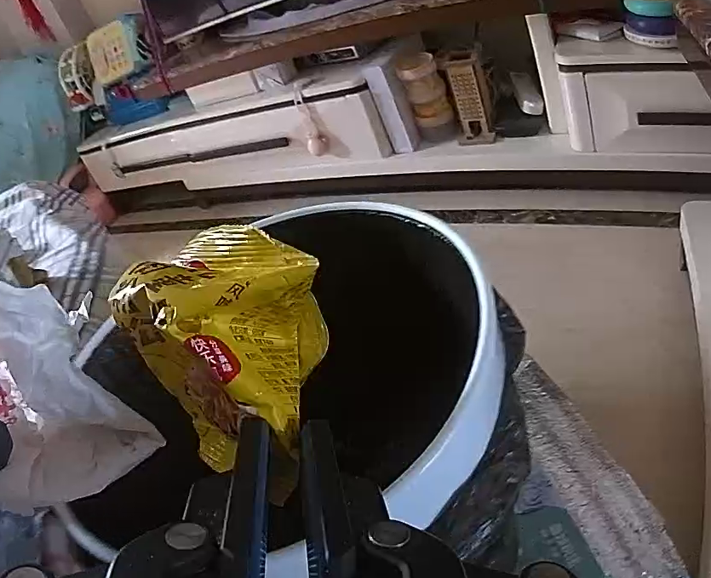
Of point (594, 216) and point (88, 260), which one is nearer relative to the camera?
point (88, 260)

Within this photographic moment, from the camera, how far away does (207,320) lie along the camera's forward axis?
13.0cm

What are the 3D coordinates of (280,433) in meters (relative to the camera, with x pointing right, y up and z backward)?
(-0.017, -0.034, -0.121)

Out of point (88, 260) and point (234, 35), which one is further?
point (234, 35)

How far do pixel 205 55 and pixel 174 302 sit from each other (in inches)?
51.88

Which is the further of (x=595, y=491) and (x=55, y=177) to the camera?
(x=55, y=177)

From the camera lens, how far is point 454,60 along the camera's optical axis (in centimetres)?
104.3

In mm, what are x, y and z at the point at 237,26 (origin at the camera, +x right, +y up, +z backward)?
(-306, 737, -1307)

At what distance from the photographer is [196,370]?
0.13 metres

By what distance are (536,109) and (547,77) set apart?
10.0cm

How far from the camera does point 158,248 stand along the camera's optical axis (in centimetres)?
143.1

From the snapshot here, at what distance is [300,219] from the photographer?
28.1 centimetres

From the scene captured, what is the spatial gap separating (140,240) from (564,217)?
3.919 ft

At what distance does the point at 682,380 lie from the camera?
63.2 centimetres

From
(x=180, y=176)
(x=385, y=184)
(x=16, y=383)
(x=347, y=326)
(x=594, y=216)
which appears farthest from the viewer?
(x=180, y=176)

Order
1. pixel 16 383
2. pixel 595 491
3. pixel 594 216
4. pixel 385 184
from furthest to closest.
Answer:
pixel 385 184, pixel 594 216, pixel 595 491, pixel 16 383

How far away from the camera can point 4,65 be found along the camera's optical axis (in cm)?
159.3

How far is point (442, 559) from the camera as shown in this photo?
69 mm

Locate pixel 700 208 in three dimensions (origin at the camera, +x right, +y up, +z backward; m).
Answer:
(0.578, 0.132, -0.724)

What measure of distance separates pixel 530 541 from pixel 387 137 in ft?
3.21

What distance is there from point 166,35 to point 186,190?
486mm

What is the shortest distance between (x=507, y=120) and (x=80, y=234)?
3.142 ft

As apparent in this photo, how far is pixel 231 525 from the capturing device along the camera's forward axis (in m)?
0.08
